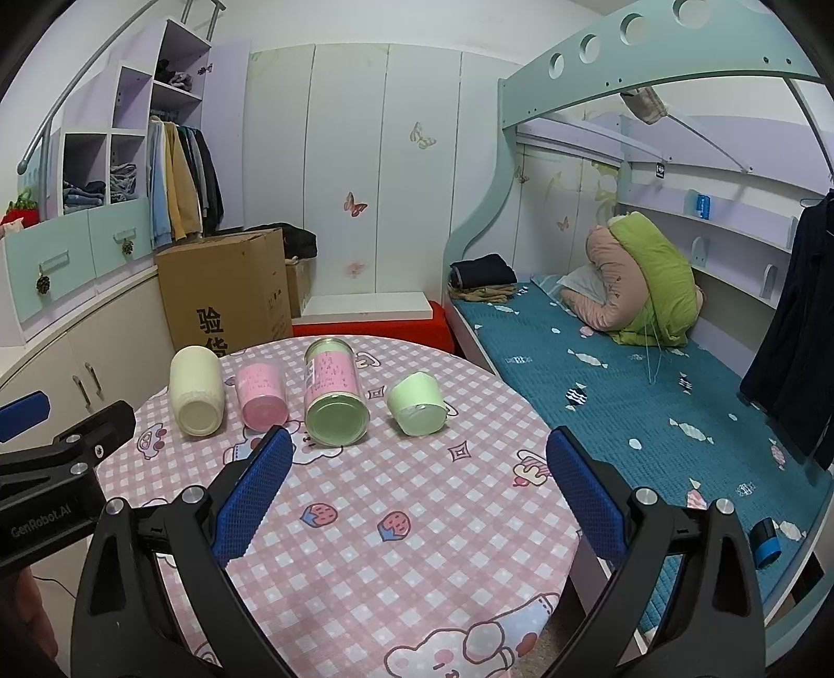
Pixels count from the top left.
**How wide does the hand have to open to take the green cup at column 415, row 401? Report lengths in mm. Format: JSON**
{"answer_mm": 56}

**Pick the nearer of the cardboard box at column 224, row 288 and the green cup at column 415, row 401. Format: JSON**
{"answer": "green cup"}

